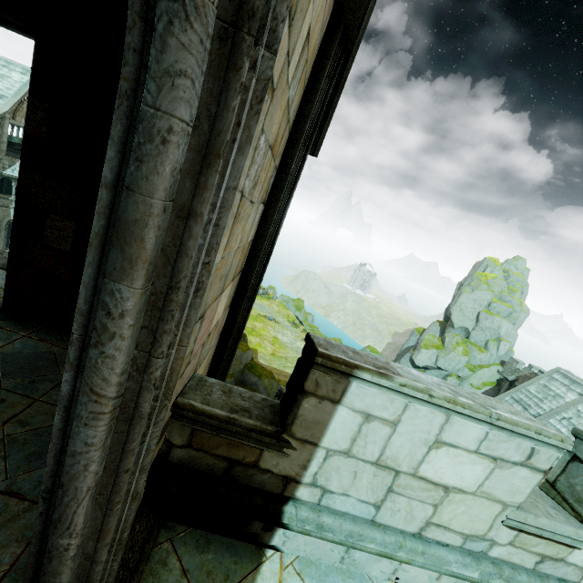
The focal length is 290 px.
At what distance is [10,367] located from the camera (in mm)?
3447

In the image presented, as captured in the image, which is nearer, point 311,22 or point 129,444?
point 129,444

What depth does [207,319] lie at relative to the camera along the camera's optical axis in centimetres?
245

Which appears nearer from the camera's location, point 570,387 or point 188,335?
point 188,335

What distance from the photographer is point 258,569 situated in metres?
2.49

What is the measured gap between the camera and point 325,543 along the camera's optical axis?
2.64m

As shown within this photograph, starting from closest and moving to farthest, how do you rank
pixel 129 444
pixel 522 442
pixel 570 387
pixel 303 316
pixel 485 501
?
pixel 129 444 < pixel 522 442 < pixel 485 501 < pixel 570 387 < pixel 303 316

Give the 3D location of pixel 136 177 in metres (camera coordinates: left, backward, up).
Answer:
(0.56, -1.04, 0.41)

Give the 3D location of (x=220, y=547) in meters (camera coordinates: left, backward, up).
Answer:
(0.62, -2.54, -2.23)

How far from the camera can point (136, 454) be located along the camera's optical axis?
152cm

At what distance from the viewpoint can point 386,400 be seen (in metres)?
2.24

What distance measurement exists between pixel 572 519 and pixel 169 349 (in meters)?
4.01

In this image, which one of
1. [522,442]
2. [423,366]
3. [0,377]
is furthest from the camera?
[423,366]

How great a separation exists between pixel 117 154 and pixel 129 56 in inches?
12.7

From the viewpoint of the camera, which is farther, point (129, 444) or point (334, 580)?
point (334, 580)

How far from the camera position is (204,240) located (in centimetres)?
128

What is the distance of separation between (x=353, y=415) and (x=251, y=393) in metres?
1.08

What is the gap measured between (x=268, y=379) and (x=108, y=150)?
83.4ft

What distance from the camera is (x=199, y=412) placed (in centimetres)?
229

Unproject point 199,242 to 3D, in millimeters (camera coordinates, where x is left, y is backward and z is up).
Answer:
(403, -1283, 215)

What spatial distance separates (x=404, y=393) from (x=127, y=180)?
2.22 metres

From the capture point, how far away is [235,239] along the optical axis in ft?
7.80

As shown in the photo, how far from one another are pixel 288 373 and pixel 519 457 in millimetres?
31766
